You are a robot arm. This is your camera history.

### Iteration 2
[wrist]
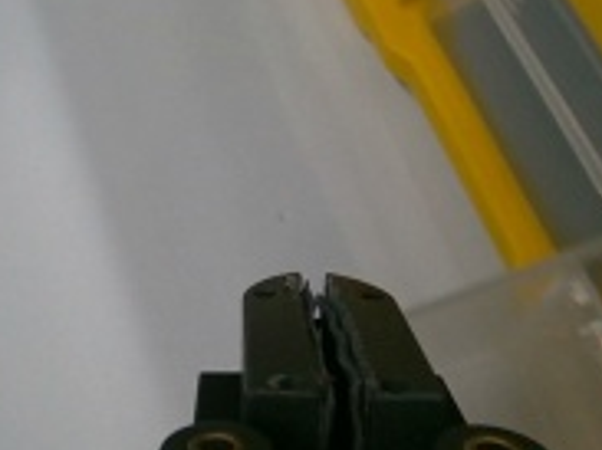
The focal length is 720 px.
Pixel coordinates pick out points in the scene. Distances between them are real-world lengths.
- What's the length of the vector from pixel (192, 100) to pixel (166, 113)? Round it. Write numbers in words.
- one centimetre
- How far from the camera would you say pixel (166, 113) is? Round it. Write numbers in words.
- twenty-eight centimetres

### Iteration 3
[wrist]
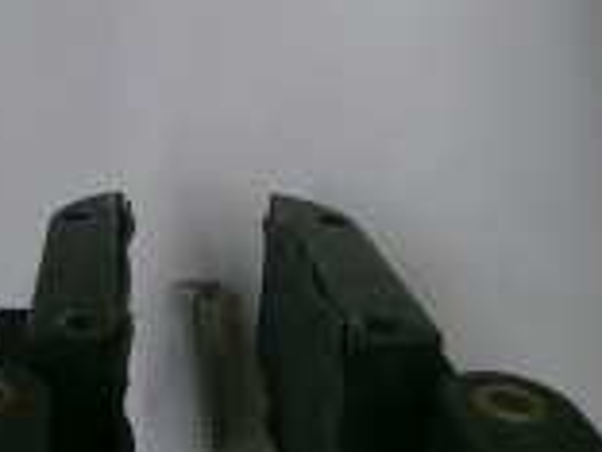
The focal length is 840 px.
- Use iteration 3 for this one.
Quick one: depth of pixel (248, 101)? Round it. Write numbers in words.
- thirteen centimetres

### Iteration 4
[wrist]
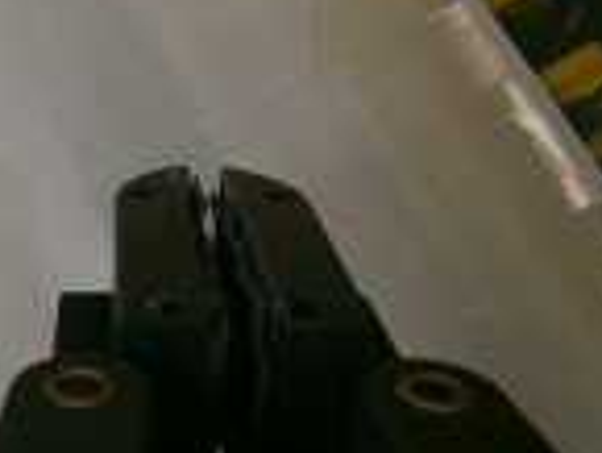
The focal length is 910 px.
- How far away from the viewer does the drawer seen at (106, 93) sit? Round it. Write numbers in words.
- twenty-one centimetres
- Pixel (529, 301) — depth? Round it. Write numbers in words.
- twenty centimetres
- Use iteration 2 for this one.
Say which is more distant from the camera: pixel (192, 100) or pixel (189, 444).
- pixel (192, 100)
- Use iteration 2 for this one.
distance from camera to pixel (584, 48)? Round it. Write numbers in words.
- sixteen centimetres
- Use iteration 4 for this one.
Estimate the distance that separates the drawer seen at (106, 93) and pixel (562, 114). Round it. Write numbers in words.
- ten centimetres
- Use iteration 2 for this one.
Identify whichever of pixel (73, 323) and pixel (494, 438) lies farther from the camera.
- pixel (73, 323)
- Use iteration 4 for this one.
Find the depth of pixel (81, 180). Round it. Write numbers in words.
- twenty centimetres
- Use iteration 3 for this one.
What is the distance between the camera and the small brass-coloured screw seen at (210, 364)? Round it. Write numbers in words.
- twelve centimetres
